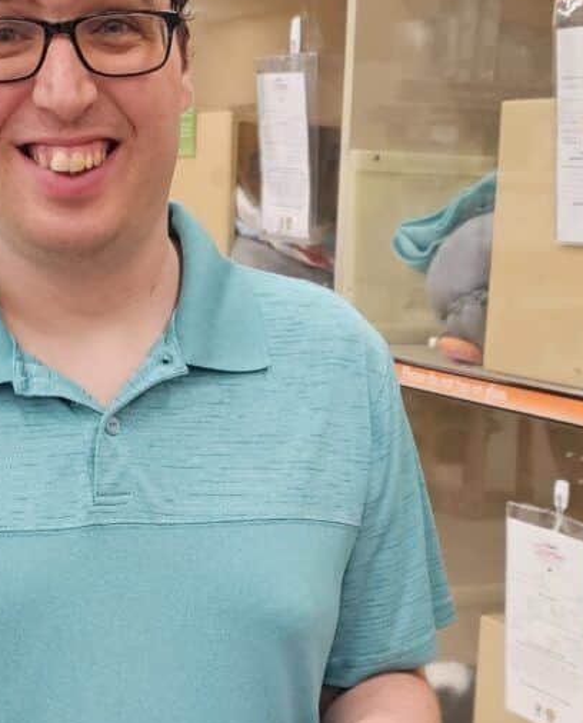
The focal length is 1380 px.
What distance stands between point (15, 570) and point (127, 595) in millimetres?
80

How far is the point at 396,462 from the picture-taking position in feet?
3.61

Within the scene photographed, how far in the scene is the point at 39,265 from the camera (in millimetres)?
1006

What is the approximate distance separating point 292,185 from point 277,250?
124 mm

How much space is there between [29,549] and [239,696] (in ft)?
0.62

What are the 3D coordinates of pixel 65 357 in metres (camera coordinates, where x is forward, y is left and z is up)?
(1.01, 0.17, 0.00)

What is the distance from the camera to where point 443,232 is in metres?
2.18

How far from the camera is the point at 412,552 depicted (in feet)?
3.63

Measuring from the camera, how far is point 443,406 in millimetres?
2343

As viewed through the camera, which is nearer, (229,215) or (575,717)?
(575,717)

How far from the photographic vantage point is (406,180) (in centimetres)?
225

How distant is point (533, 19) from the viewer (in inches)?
87.0

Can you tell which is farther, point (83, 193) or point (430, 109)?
point (430, 109)

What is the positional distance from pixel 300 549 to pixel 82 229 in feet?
0.91

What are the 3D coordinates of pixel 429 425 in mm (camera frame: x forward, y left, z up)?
(2361, -236, -110)

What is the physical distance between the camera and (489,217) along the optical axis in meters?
2.10

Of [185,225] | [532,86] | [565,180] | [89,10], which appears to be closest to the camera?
[89,10]

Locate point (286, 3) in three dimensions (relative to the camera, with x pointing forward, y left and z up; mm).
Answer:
(2598, 10, 664)

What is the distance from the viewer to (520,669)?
1.92 metres

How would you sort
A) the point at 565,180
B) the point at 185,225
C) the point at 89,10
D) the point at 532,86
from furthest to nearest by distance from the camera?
the point at 532,86 > the point at 565,180 > the point at 185,225 > the point at 89,10

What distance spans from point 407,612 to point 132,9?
1.67 ft

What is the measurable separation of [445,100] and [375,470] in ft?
4.37

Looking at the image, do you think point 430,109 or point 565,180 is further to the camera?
point 430,109
